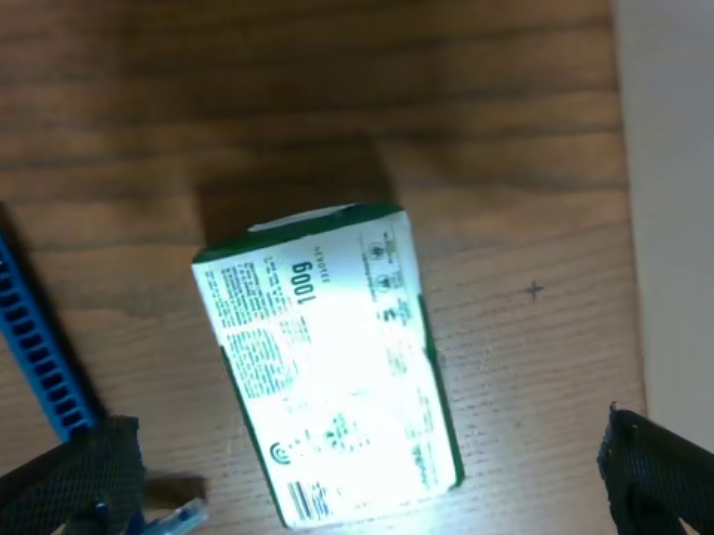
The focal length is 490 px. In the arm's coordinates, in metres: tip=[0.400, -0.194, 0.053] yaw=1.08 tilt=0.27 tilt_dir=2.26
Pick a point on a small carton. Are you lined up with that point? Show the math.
Small carton: pixel (327, 364)
Going straight down, the gripper lands at: (345, 370)
Gap right in the picture ~ -0.004 m
Gap up in the picture ~ 0.001 m
Picture right, in the arm's axes = (cos(yaw), sin(yaw)) = (cos(1.08), sin(1.08)) = (0.471, 0.882)
Picture up, in the arm's axes = (-sin(yaw), cos(yaw)) = (-0.882, 0.471)
Move = gap right * picture right + gap up * picture up = -0.004 * (0.471, 0.882) + 0.001 * (-0.882, 0.471) = (-0.003, -0.003) m
Goal = tip + move = (0.400, -0.194) + (-0.003, -0.003) = (0.397, -0.197) m
Distance to move = sqrt((-0.003)**2 + (-0.003)**2) = 0.004 m
Lined up (within 0.02 m)? 0.004 < 0.02, so yes
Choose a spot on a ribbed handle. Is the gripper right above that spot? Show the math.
Ribbed handle: pixel (24, 330)
Going straight down, the gripper lands at: (345, 370)
Gap right in the picture ~ -0.091 m
Gap up in the picture ~ 0.006 m
Picture right, in the arm's axes = (cos(yaw), sin(yaw)) = (cos(1.08), sin(1.08)) = (0.471, 0.882)
Picture up, in the arm's axes = (-sin(yaw), cos(yaw)) = (-0.882, 0.471)
Move = gap right * picture right + gap up * picture up = -0.091 * (0.471, 0.882) + 0.006 * (-0.882, 0.471) = (-0.048, -0.077) m
Goal = tip + move = (0.400, -0.194) + (-0.048, -0.077) = (0.352, -0.271) m
Distance to move = sqrt((-0.048)**2 + (-0.077)**2) = 0.091 m
Lined up (within 0.02 m)? 0.091 >= 0.02, so no
